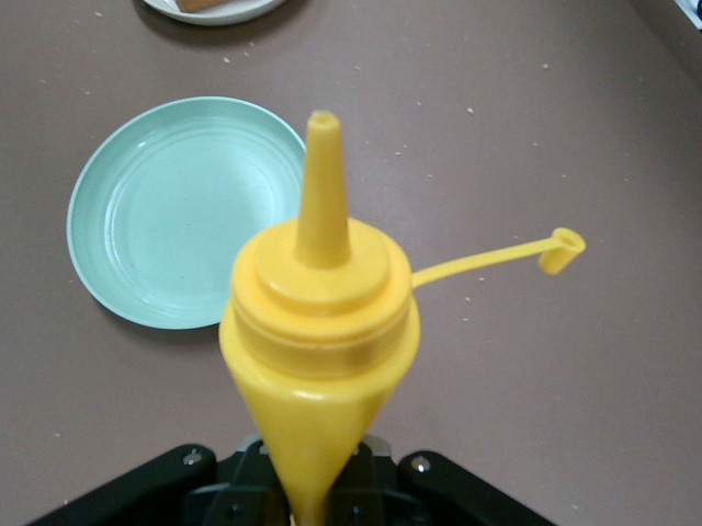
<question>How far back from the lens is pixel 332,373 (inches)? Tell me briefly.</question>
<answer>Pixel 332,373 lies at roughly 4 in from the camera.</answer>
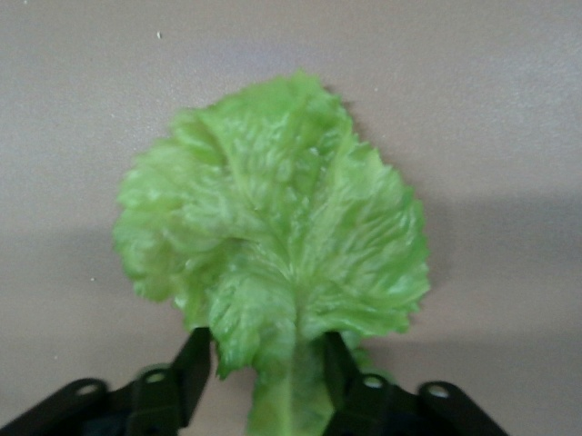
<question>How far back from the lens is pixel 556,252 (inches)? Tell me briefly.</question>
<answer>Pixel 556,252 lies at roughly 5 in from the camera.</answer>
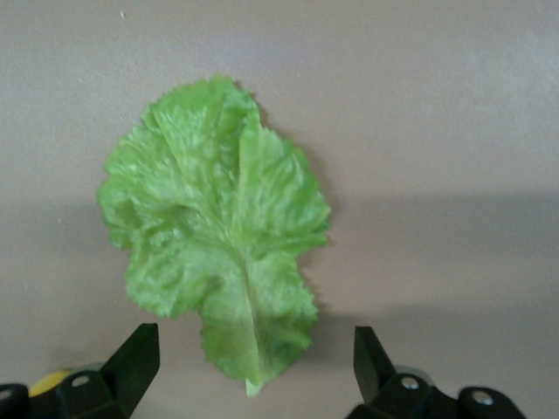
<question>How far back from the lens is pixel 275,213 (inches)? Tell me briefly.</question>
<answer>Pixel 275,213 lies at roughly 6 in from the camera.</answer>
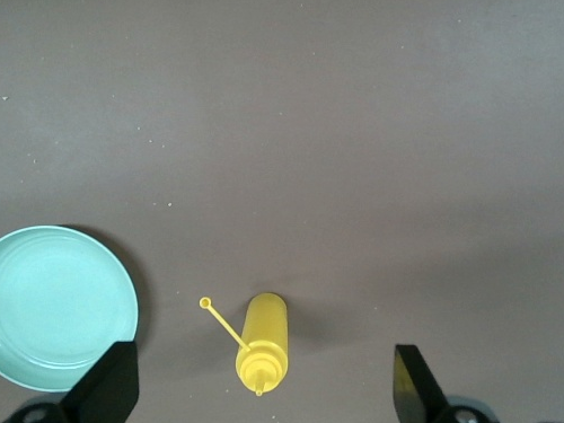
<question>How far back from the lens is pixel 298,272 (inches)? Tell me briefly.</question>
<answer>Pixel 298,272 lies at roughly 21 in from the camera.</answer>
